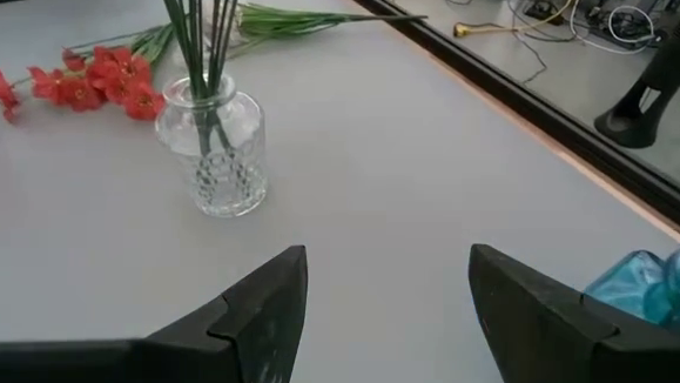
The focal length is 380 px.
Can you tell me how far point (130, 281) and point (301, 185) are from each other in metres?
0.14

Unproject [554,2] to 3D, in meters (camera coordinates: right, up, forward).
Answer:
(1.629, 1.427, 2.847)

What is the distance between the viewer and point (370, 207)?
12.27 inches

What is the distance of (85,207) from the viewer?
0.31m

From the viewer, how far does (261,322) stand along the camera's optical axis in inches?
2.63

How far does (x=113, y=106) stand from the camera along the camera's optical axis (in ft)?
1.29

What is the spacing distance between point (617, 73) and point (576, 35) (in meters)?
0.49

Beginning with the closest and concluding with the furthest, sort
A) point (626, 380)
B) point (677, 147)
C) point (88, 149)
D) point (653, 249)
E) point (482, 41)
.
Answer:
point (626, 380), point (653, 249), point (88, 149), point (677, 147), point (482, 41)

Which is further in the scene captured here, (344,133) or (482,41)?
(482,41)

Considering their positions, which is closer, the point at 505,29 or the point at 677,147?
the point at 677,147

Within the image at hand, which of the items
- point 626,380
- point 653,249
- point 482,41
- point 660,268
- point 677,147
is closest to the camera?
point 626,380

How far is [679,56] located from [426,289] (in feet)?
6.48

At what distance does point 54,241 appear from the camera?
28.5cm

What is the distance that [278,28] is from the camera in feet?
1.61

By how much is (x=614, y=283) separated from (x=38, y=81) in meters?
0.47

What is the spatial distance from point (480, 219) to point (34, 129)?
1.360ft

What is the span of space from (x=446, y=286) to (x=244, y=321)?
22.6cm

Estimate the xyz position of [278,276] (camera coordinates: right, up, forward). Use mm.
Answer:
(-13, -18, 82)

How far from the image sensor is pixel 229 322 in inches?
2.49

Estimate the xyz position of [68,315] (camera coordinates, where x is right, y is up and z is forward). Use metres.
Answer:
(-0.174, -0.080, 0.247)

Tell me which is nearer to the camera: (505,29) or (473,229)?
(473,229)

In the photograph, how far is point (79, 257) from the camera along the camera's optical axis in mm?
275

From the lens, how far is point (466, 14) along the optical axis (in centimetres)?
281.3
